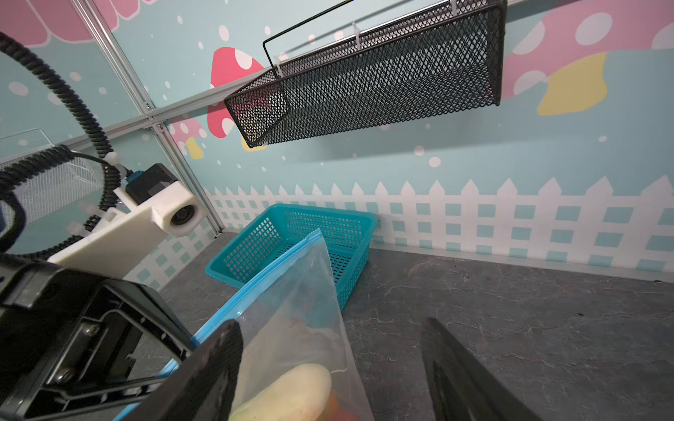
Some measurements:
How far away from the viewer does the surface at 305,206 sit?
657 mm

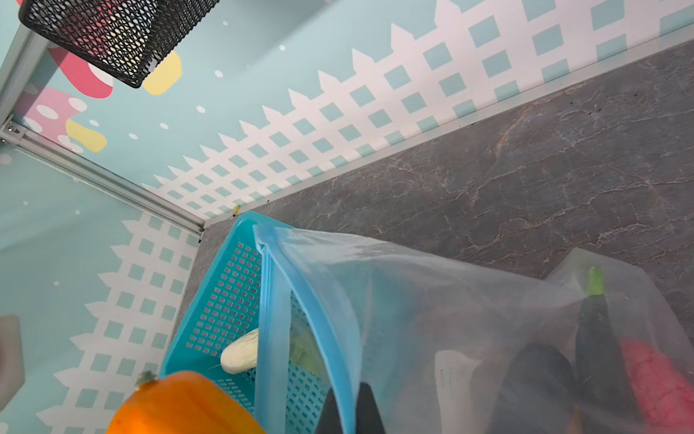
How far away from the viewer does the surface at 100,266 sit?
729 mm

